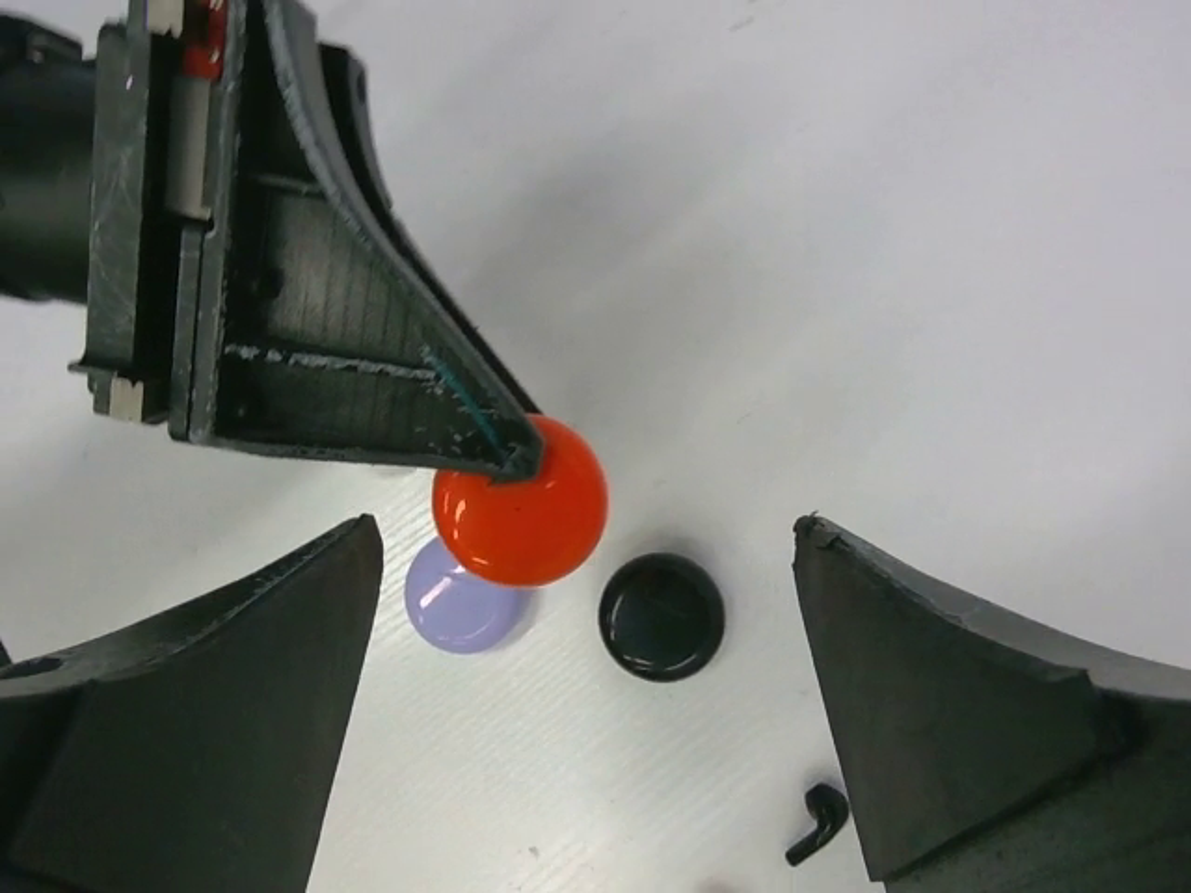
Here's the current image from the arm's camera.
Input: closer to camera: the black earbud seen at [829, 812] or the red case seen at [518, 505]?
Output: The red case
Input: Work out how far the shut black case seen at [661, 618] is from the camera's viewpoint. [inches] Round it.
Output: 11 in
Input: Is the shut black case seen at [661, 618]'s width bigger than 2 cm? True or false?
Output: True
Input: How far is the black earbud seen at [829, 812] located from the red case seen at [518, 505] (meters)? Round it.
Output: 0.17 m
